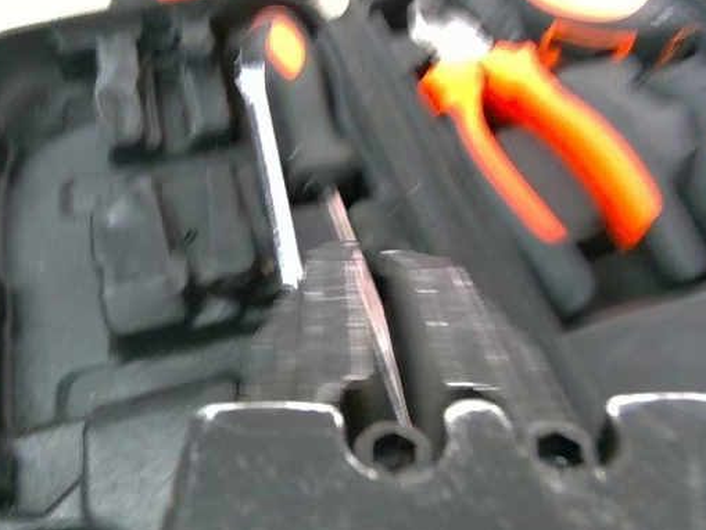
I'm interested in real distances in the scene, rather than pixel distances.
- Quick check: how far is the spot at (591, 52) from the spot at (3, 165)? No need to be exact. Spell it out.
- twenty-one centimetres
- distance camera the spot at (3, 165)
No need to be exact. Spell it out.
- eighteen centimetres
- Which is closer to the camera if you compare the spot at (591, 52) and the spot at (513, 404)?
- the spot at (513, 404)
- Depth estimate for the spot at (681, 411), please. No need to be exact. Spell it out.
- six centimetres
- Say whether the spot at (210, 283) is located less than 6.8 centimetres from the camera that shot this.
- no
